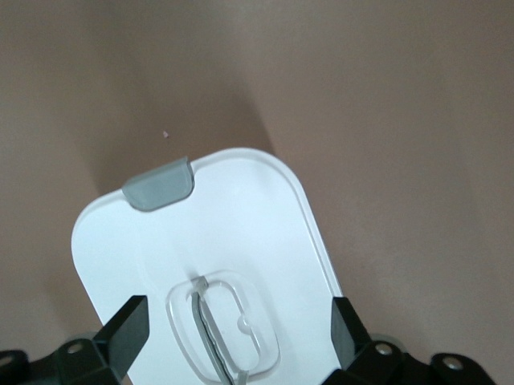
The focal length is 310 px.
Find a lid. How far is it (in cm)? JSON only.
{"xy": [226, 256], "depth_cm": 29.1}
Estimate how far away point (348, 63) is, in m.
0.386
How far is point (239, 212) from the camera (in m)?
0.279
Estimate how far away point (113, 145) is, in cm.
42.5
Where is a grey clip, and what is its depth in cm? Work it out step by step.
Position in the image: (166, 184)
Opposite edges: (128, 199), (193, 174)
Size in the image = sqrt((193 - 128)^2 + (199 - 174)^2) = 70 px
Real size: about 6.4 cm
Distance from the camera = focal length * real size / size in the image = 310 * 6.4 / 70 = 28.3 cm
